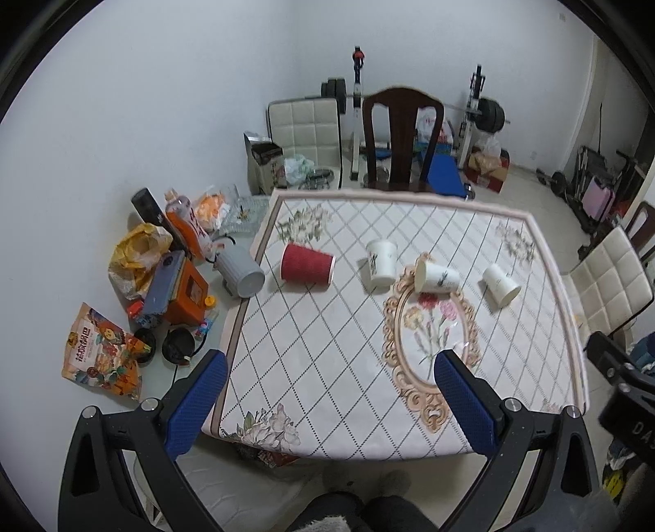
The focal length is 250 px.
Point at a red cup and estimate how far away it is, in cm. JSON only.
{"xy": [306, 268], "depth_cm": 52.7}
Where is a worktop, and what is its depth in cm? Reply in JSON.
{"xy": [328, 348], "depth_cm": 48.9}
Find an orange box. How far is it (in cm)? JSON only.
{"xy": [186, 293], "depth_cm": 48.4}
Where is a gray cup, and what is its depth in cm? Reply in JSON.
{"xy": [242, 272], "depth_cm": 51.4}
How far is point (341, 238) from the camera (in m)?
0.651
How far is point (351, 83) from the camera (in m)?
1.690
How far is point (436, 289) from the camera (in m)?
0.508
